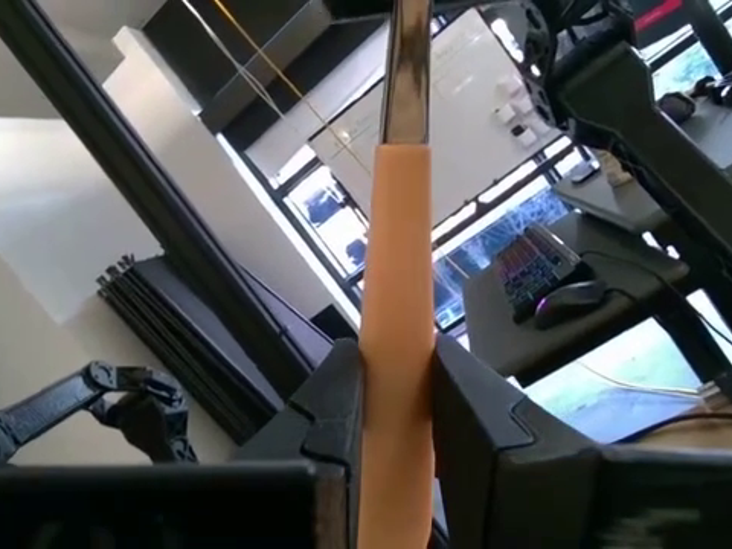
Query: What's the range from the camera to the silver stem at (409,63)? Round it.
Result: Roughly 10 cm.
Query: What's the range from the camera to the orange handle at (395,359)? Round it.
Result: Roughly 10 cm.
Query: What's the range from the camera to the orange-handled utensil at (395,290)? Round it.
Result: Roughly 10 cm.
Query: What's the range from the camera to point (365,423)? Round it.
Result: Roughly 10 cm.
